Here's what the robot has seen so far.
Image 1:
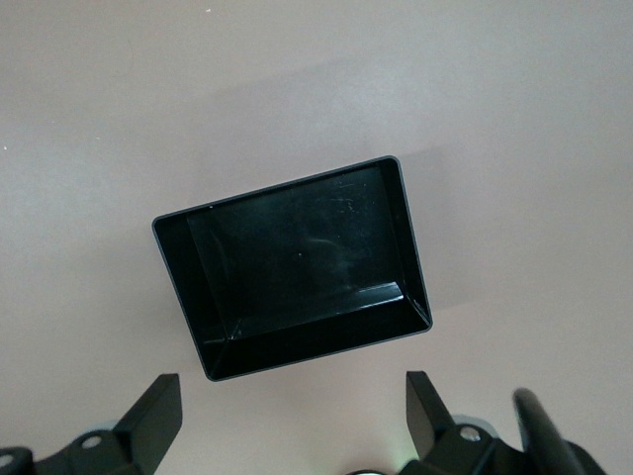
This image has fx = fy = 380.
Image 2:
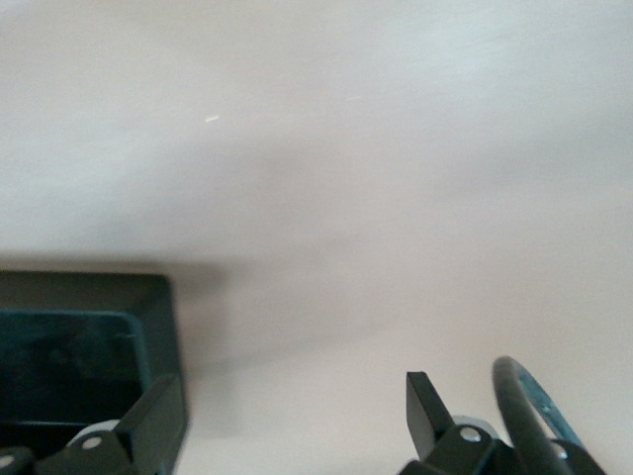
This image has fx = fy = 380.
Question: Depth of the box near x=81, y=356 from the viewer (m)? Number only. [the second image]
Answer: 0.433

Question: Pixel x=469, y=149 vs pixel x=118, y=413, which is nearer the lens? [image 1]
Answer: pixel x=469, y=149

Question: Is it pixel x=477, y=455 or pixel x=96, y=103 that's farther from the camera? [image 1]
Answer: pixel x=96, y=103

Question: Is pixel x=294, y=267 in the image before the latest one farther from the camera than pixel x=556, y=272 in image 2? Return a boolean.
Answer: True

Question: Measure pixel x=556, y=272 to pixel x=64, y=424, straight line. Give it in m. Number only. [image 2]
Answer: 0.593

